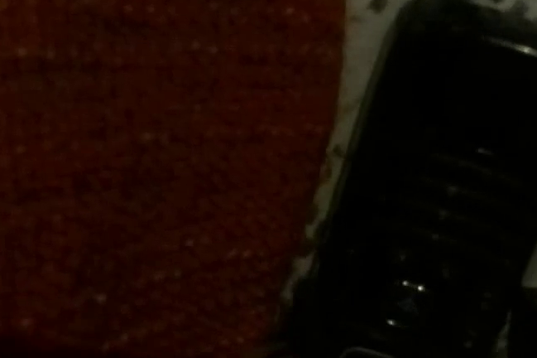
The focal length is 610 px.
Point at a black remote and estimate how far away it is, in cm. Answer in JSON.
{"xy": [484, 89], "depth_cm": 14.2}
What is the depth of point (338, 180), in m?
0.161
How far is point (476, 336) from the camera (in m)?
0.161
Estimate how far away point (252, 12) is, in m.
0.119
